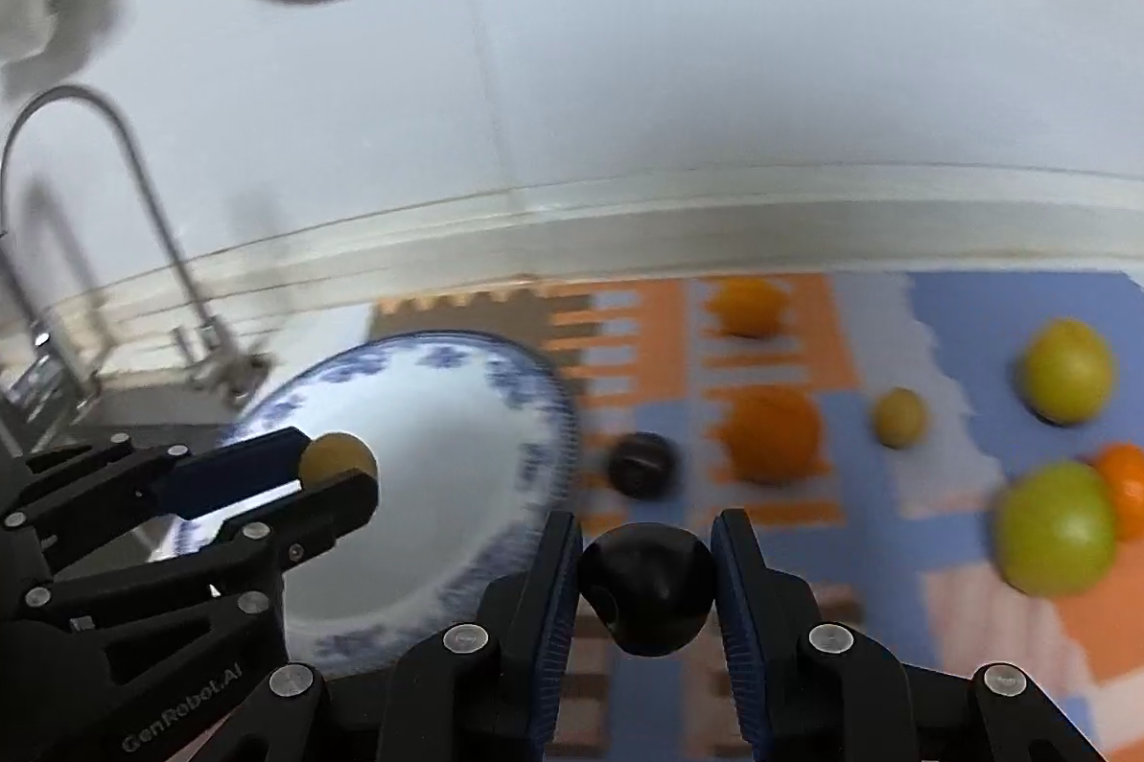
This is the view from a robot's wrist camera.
1. Splitting the photo down the middle, which half would be wrong to throw away if the small yellow fruit at column 898, row 415 is needed, left or right?
Right
2. If the robot was trying to centre the small yellow fruit at column 898, row 415, did its aim overshoot to the left?
Yes
3. Between saying the yellow-green fruit at column 1069, row 368 is on the photo's right and saying it is on the photo's left, which is accurate, the second or the first?
The first
4. If the camera's view of one object were obstructed by the other after lining them up, which would be doing the obstructing, the small black fruit at column 647, row 586 or the tap at column 172, row 249?
The small black fruit
5. If a point cloud filter discards everything nearer than a cutoff distance, which of the green fruit at column 1054, row 527 or the small yellow fruit at column 898, row 415 could survive while the other is cut?
The small yellow fruit
6. Looking through the camera, which side of the tap at column 172, row 249 does the dark fruit at column 641, row 465 sit on, right or left?
Right
